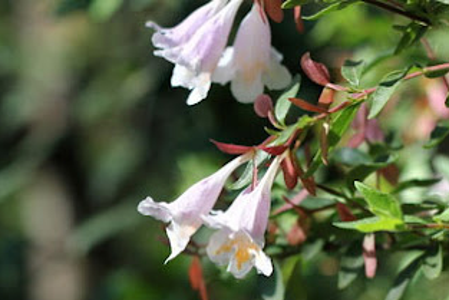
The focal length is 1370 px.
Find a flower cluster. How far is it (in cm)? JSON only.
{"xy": [227, 223], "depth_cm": 21.7}
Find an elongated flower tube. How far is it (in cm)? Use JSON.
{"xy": [244, 228], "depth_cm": 21.6}
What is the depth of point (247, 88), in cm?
22.9
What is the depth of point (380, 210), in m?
0.213
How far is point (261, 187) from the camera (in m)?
0.215
